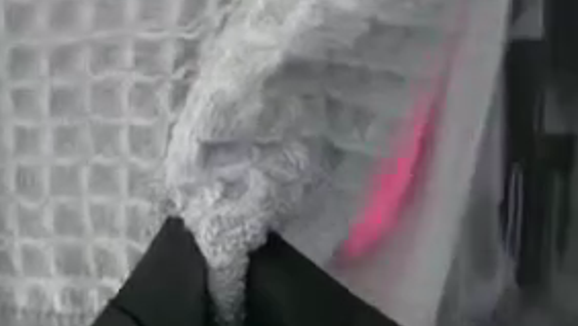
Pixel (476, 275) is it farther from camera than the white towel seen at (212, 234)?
Yes.
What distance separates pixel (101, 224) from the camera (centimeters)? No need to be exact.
12 cm.
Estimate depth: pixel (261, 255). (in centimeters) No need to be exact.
9 cm.
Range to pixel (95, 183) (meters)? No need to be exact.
0.12 m.
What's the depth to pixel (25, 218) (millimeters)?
124 mm.
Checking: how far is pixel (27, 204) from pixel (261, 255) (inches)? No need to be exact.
2 in.
